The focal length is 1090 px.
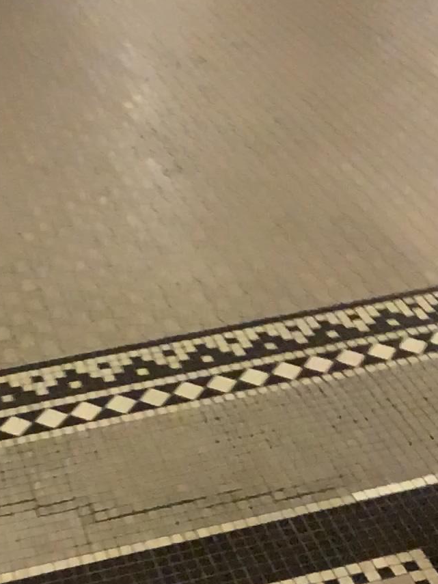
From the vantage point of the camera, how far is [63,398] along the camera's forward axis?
1878mm

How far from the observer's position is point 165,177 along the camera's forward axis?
259cm

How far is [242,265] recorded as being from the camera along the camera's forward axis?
2266mm

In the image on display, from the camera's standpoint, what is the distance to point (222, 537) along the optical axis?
1612 mm

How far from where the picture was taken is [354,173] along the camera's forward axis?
104 inches

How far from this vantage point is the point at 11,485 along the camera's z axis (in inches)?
66.9

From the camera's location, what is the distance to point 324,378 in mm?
1949

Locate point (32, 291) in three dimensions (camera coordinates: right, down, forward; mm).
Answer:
(-375, -3, 2186)

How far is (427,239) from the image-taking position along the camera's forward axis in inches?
94.3

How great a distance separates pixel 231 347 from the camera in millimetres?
2008

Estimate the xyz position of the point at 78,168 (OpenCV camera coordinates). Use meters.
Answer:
(-0.34, -0.30, 2.65)
